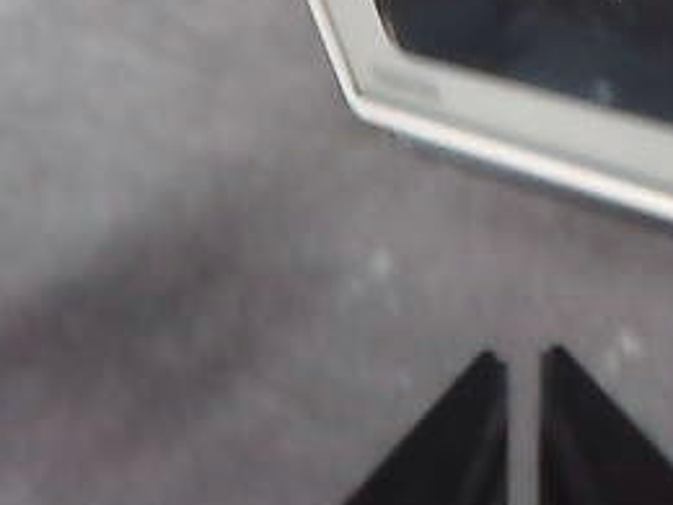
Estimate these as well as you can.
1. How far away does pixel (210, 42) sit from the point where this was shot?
roughly 27.5 inches
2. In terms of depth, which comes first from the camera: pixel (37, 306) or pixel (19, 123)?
pixel (37, 306)
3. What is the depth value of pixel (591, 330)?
roughly 17.9 inches
